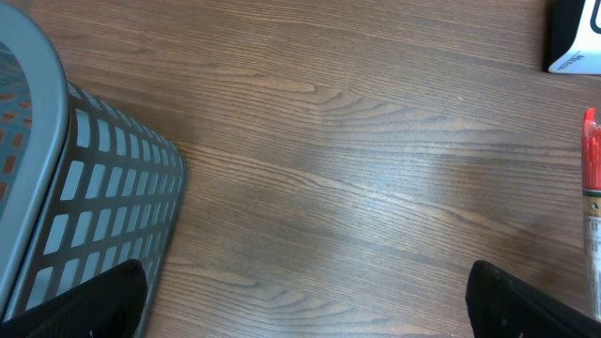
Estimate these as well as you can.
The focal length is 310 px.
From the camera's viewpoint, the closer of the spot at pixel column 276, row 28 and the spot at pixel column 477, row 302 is the spot at pixel column 477, row 302.
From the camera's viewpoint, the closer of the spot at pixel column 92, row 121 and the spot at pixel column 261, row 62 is the spot at pixel column 92, row 121.
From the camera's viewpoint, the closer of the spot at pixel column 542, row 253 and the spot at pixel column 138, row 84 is the spot at pixel column 542, row 253.
